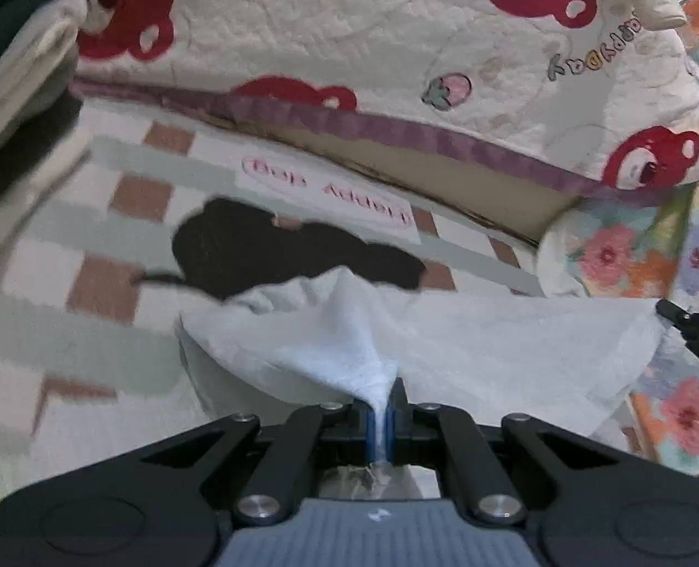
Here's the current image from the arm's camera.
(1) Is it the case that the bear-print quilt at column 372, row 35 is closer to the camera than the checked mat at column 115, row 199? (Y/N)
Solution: N
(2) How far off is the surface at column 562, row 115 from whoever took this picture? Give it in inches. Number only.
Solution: 24.0
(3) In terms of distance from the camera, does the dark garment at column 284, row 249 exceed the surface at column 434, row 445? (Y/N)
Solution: Y
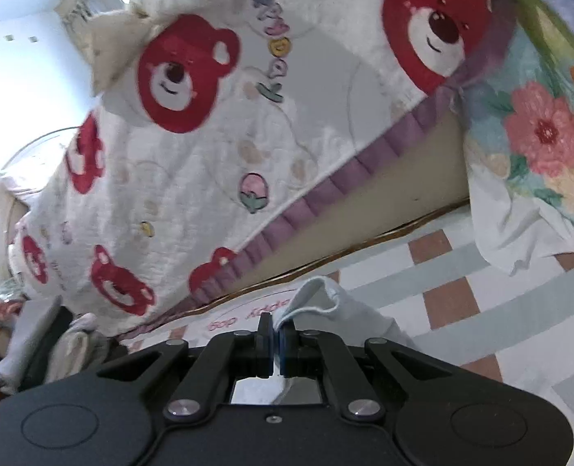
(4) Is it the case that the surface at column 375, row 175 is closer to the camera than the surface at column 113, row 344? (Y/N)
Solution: Y
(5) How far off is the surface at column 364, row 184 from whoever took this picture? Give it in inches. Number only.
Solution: 20.3
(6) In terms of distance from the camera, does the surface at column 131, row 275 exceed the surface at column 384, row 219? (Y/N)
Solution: Y
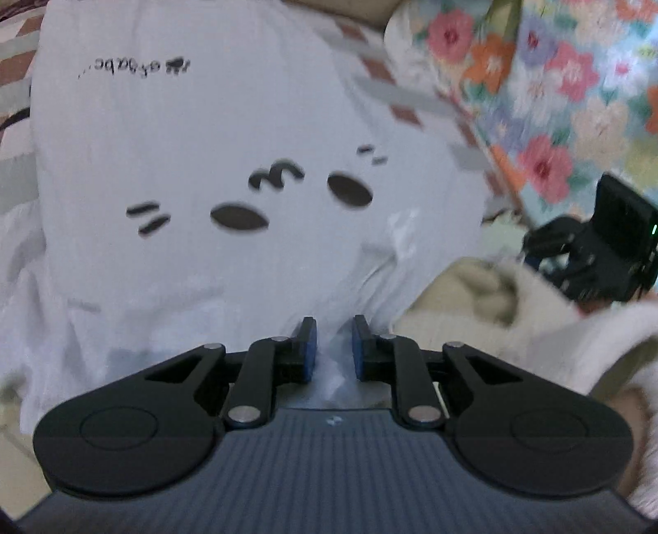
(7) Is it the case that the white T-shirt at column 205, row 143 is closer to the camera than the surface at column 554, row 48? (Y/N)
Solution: Y
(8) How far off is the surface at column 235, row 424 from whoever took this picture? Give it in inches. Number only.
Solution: 2.3
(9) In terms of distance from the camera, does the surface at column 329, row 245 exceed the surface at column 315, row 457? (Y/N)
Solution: Y
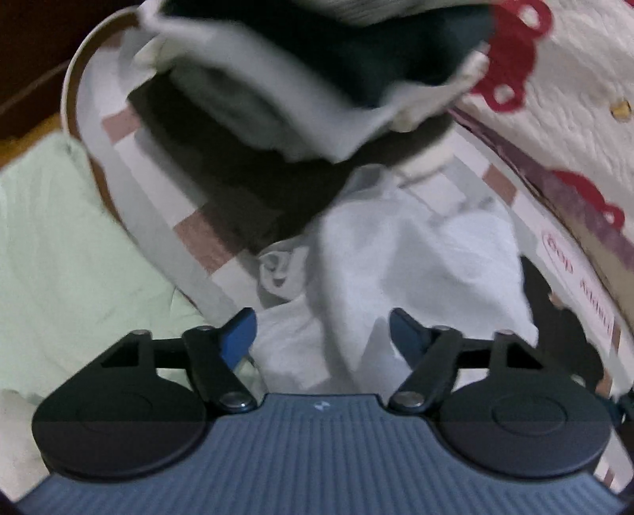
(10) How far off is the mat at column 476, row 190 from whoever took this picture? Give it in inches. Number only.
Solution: 15.6
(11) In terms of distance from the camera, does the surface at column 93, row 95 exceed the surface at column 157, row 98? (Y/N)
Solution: Y
